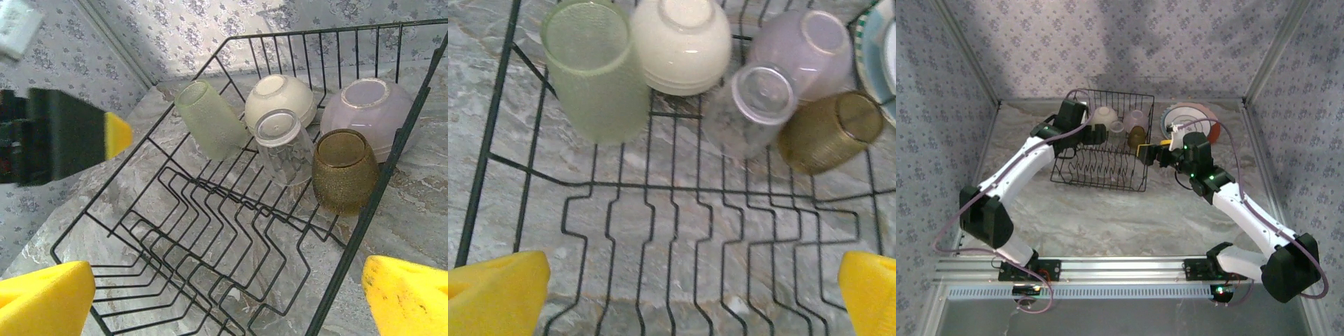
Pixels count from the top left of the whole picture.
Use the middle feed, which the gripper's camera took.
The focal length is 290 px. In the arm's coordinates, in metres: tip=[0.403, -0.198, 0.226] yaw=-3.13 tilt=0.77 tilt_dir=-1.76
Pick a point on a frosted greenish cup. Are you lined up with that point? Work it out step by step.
Frosted greenish cup: pixel (593, 68)
Where the gripper would land if lowered straight down: (655, 256)
Error right in the picture ≈ -0.051 m
Error up in the picture ≈ 0.114 m
Picture right, in the arm's axes = (cos(yaw), sin(yaw)) = (cos(-3.13), sin(-3.13)) = (-1.000, -0.012)
Picture up, in the arm's axes = (-sin(yaw), cos(yaw)) = (0.012, -1.000)
Move = error right × picture right + error up × picture up = -0.051 × (-1.000, -0.012) + 0.114 × (0.012, -1.000) = (0.052, -0.113) m
New position = tip + move = (0.403, -0.198) + (0.052, -0.113) = (0.455, -0.311) m
Length of the move = √(0.052² + (-0.113)²) = 0.124 m
Lined up (within 0.02 m)? 0.124 ≥ 0.02, so no
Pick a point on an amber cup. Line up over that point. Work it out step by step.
Amber cup: pixel (831, 132)
Where the gripper would land if lowered straight down: (655, 256)
Error right in the picture ≈ 0.141 m
Error up in the picture ≈ 0.102 m
Picture right, in the arm's axes = (cos(yaw), sin(yaw)) = (cos(-3.13), sin(-3.13)) = (-1.000, -0.012)
Picture up, in the arm's axes = (-sin(yaw), cos(yaw)) = (0.012, -1.000)
Move = error right × picture right + error up × picture up = 0.141 × (-1.000, -0.012) + 0.102 × (0.012, -1.000) = (-0.140, -0.104) m
New position = tip + move = (0.403, -0.198) + (-0.140, -0.104) = (0.263, -0.302) m
Length of the move = √((-0.140)² + (-0.104)²) = 0.174 m
Lined up already (within 0.02 m)? 0.174 ≥ 0.02, so no
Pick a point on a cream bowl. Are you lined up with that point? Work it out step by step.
Cream bowl: pixel (682, 39)
Where the gripper would land if lowered straight down: (655, 256)
Error right in the picture ≈ 0.012 m
Error up in the picture ≈ 0.187 m
Picture right, in the arm's axes = (cos(yaw), sin(yaw)) = (cos(-3.13), sin(-3.13)) = (-1.000, -0.012)
Picture up, in the arm's axes = (-sin(yaw), cos(yaw)) = (0.012, -1.000)
Move = error right × picture right + error up × picture up = 0.012 × (-1.000, -0.012) + 0.187 × (0.012, -1.000) = (-0.010, -0.187) m
New position = tip + move = (0.403, -0.198) + (-0.010, -0.187) = (0.393, -0.385) m
Length of the move = √((-0.010)² + (-0.187)²) = 0.187 m
Lined up (within 0.02 m)? 0.187 ≥ 0.02, so no
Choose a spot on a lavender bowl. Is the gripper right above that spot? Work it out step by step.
Lavender bowl: pixel (801, 54)
Where the gripper would land if lowered straight down: (655, 256)
Error right in the picture ≈ 0.129 m
Error up in the picture ≈ 0.187 m
Picture right, in the arm's axes = (cos(yaw), sin(yaw)) = (cos(-3.13), sin(-3.13)) = (-1.000, -0.012)
Picture up, in the arm's axes = (-sin(yaw), cos(yaw)) = (0.012, -1.000)
Move = error right × picture right + error up × picture up = 0.129 × (-1.000, -0.012) + 0.187 × (0.012, -1.000) = (-0.127, -0.189) m
New position = tip + move = (0.403, -0.198) + (-0.127, -0.189) = (0.276, -0.387) m
Length of the move = √((-0.127)² + (-0.189)²) = 0.228 m
Lined up (within 0.02 m)? 0.228 ≥ 0.02, so no
